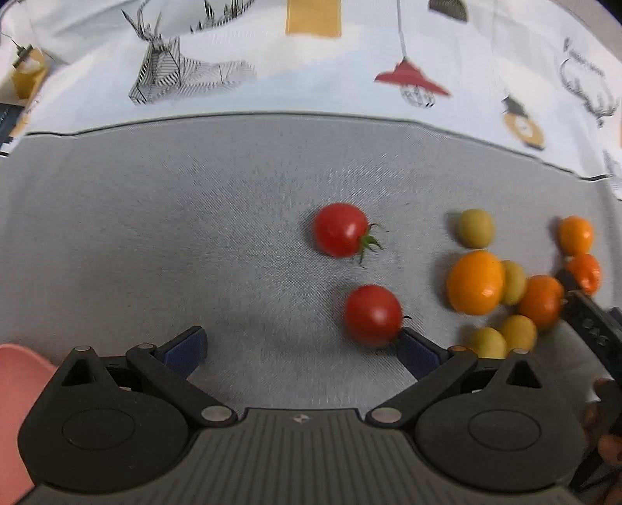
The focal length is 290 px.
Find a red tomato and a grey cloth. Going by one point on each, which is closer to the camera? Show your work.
Red tomato: pixel (374, 316), depth ≈ 13.8 cm
Grey cloth: pixel (143, 232), depth ≈ 16.8 cm
Depths: 13.8 < 16.8
Closer to the camera: red tomato
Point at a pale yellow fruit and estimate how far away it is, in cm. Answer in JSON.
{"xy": [476, 225], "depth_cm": 16.4}
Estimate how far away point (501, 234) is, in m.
0.181
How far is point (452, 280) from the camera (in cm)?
15.4
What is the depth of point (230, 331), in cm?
15.1
